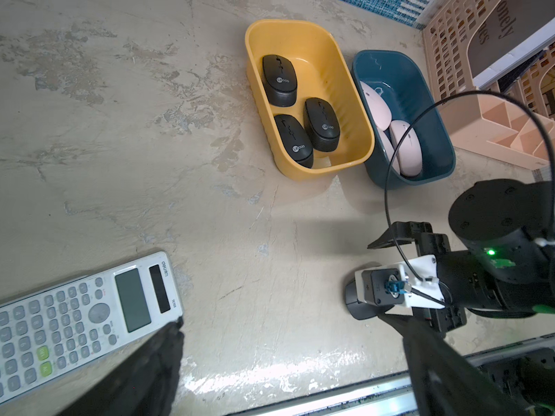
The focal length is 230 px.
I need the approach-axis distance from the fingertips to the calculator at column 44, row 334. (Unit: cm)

8.3 cm.

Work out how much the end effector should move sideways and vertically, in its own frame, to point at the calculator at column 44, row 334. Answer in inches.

Left 9.7 in / down 4.7 in.

